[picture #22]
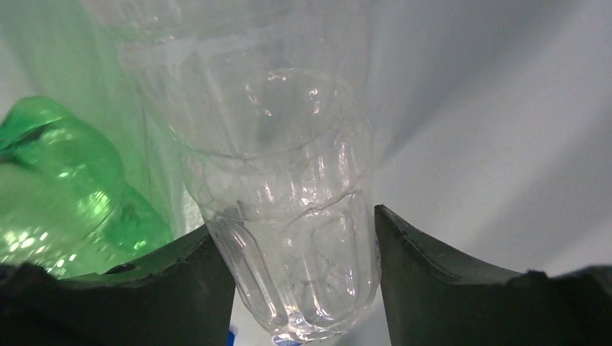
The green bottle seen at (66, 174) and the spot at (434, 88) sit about 14.9 cm from each other.
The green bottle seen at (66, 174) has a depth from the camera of 10.7 cm.
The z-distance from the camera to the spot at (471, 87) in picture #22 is 13.8 cm.
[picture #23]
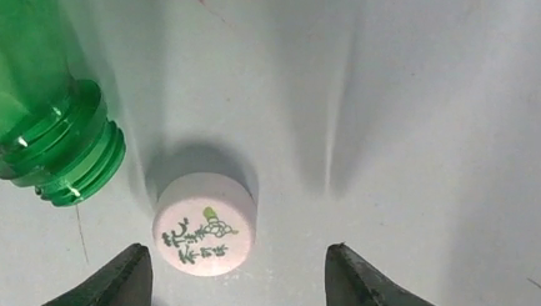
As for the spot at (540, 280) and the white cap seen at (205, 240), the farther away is the spot at (540, 280).
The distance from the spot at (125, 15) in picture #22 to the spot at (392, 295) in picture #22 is 14.5 cm.
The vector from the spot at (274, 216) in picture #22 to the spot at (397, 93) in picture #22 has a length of 7.7 cm.
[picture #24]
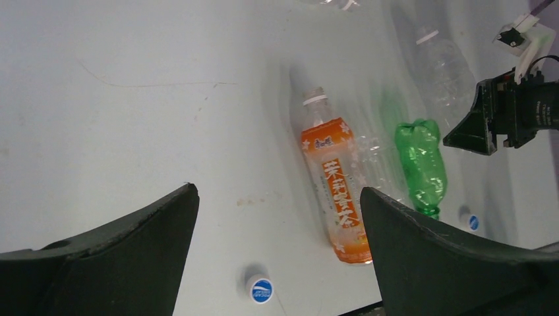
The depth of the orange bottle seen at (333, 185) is 33.1 cm.
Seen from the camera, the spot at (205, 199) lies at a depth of 32.1 cm.
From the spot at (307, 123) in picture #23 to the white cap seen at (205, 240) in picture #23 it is 4.2 cm.
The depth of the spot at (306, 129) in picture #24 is 35.0 cm.
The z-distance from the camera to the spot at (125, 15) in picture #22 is 11.8 cm.
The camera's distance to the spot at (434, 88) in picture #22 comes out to 13.8 cm.
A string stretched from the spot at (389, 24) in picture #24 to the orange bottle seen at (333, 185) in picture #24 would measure 31.0 cm.
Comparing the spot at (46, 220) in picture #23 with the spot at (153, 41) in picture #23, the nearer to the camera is the spot at (153, 41) in picture #23.
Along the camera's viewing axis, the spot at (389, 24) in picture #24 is 46.4 cm out.
